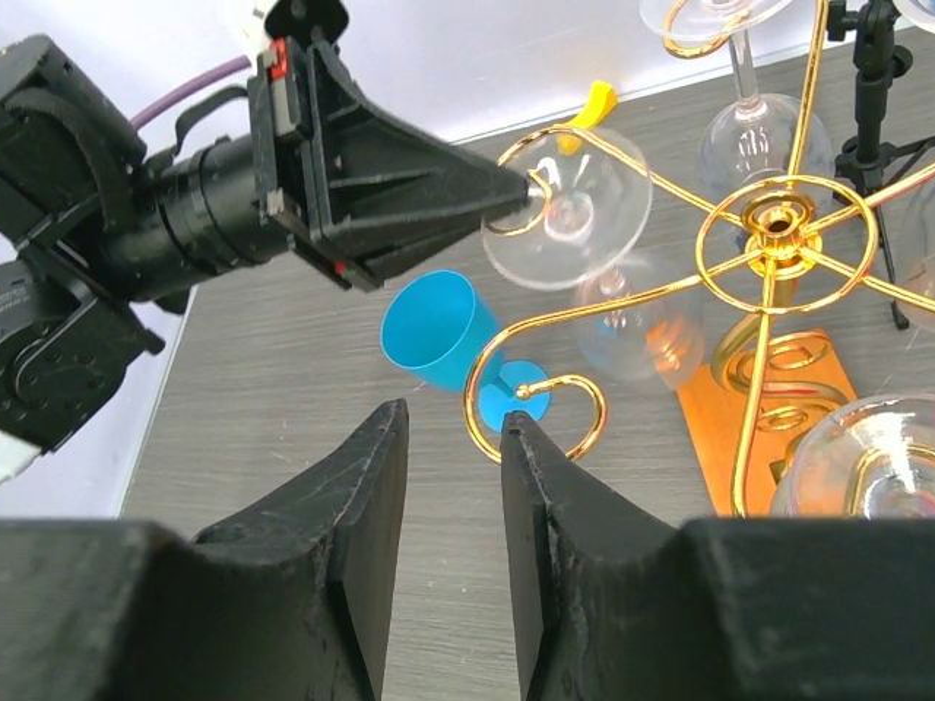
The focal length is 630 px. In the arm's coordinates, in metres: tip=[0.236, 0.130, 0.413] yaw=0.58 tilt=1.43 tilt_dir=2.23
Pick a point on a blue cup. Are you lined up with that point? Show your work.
Blue cup: pixel (440, 324)
Spot straight below the gripper: (724, 620)
Gap right in the picture ≈ -0.163 m
Gap up in the picture ≈ 0.226 m
Picture right, in the arm's axes = (cos(yaw), sin(yaw)) = (cos(0.58), sin(0.58)) = (0.836, 0.548)
Picture up, in the arm's axes = (-sin(yaw), cos(yaw)) = (-0.548, 0.836)
Move = gap right × picture right + gap up × picture up = -0.163 × (0.836, 0.548) + 0.226 × (-0.548, 0.836) = (-0.260, 0.100) m
Goal = tip + move = (0.236, 0.130) + (-0.260, 0.100) = (-0.024, 0.230) m
Length of the move = √((-0.260)² + 0.100²) = 0.279 m
Lined up (within 0.02 m)? 0.279 ≥ 0.02, so no
